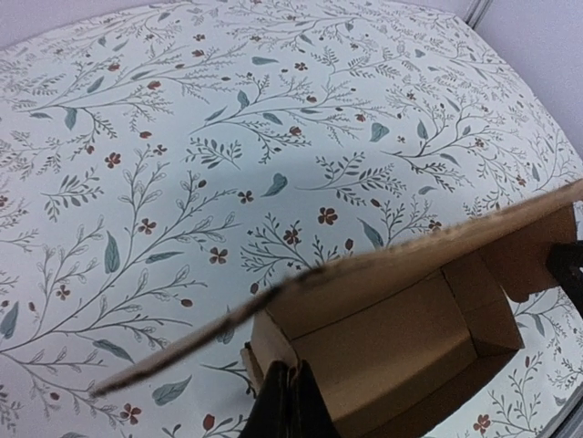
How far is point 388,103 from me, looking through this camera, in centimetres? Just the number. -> 33.7
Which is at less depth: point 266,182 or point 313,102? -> point 266,182
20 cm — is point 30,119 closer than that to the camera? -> Nope.
